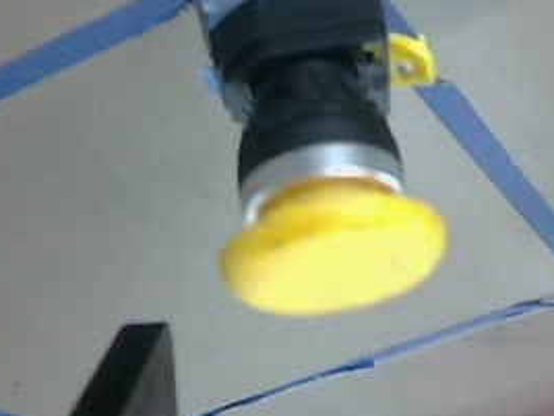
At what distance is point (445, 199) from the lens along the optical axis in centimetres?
30.6

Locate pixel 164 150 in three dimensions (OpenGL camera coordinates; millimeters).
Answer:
(-30, 16, -262)

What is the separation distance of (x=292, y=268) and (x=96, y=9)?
3.34 inches

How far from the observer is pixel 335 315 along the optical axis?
378 millimetres

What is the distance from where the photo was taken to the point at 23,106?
0.781ft

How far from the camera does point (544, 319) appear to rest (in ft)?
1.358

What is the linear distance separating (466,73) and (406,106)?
0.020 meters

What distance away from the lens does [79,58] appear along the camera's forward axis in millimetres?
224

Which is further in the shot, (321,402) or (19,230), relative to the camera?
(321,402)

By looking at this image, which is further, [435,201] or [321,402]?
[321,402]

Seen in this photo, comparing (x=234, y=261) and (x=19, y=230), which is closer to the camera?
(x=234, y=261)

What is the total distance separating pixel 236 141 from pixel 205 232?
0.051m

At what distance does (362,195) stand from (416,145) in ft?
0.421

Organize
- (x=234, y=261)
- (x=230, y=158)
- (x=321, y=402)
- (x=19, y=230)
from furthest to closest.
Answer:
(x=321, y=402) → (x=19, y=230) → (x=230, y=158) → (x=234, y=261)

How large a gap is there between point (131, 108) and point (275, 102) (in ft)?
0.293

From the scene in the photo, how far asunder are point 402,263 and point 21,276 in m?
0.183

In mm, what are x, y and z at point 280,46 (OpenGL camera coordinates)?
(0, 28, -166)

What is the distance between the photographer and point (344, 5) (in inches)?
6.69

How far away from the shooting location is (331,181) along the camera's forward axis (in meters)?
0.151

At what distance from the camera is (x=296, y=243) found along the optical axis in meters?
0.152

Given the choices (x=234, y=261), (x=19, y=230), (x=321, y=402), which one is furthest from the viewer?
(x=321, y=402)

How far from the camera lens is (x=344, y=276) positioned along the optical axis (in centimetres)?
16.3

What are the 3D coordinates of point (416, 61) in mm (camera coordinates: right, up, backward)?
(33, 34, -223)
